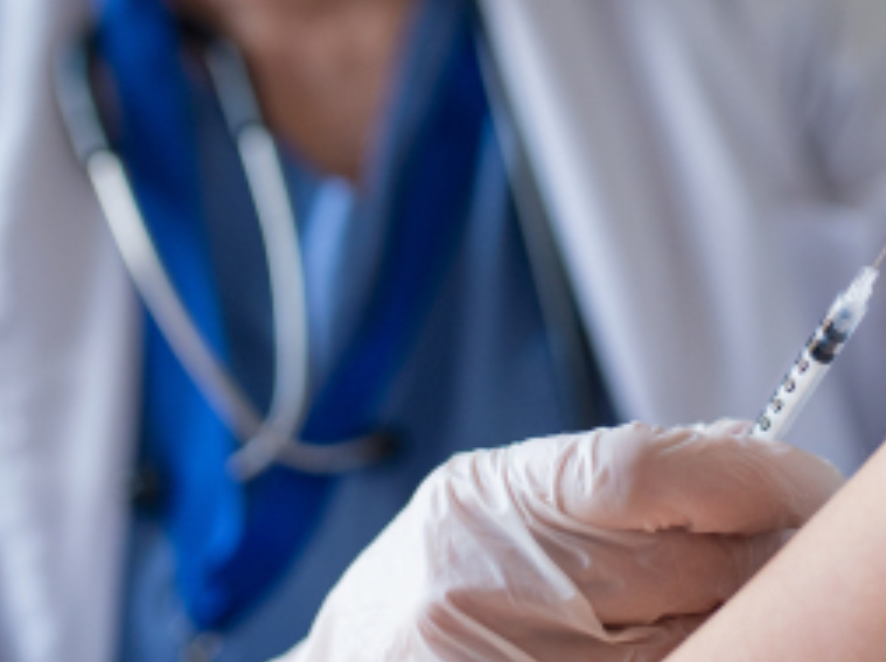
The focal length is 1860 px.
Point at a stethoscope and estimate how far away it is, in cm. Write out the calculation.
Location: (288, 271)
Edges: (71, 145), (597, 397)
Span in the image = sqrt((597 - 71)^2 + (397 - 145)^2) = 583 px
True span: about 20.4 cm
Depth = focal length * true span / span in the image = 1860 * 20.4 / 583 = 65.1 cm
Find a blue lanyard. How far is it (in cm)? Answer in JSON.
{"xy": [176, 222], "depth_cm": 66.1}
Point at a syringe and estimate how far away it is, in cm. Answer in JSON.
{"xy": [821, 352], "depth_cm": 46.8}
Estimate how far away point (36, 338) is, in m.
0.635
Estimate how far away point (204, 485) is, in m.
0.626
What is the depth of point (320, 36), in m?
0.742
